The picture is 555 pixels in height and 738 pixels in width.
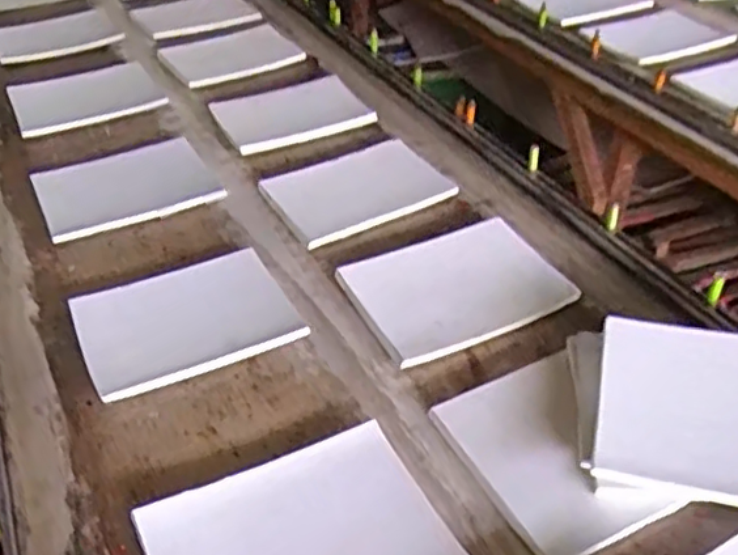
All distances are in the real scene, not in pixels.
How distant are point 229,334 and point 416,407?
25.1 centimetres

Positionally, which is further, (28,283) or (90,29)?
(90,29)

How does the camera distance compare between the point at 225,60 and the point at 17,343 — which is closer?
the point at 17,343

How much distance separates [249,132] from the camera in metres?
1.315

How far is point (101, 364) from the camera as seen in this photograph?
2.987ft

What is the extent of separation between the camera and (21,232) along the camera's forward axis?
1.128m

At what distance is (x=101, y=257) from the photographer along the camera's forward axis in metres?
1.091

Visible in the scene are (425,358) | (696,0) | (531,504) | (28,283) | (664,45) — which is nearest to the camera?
(531,504)

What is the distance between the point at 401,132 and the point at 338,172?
0.136 meters

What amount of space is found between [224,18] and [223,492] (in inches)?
47.51

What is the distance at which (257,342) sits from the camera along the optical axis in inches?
37.09

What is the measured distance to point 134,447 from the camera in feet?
2.744

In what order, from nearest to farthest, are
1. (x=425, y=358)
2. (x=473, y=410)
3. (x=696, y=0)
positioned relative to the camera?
1. (x=473, y=410)
2. (x=425, y=358)
3. (x=696, y=0)

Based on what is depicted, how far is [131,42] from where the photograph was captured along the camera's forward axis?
1.583 meters

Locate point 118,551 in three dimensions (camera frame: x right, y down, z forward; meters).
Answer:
(-0.248, 0.272, 0.754)

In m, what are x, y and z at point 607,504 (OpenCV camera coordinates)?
(0.234, 0.223, 0.749)

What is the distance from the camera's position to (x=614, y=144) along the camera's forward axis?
1539 millimetres

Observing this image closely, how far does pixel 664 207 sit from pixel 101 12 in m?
1.331

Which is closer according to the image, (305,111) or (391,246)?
(391,246)

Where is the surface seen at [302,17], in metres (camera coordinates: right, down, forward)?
(-0.150, -0.591, 1.738)

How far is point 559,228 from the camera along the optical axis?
3.692 ft

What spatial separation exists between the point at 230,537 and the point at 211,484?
0.060 metres

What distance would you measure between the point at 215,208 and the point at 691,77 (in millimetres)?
890
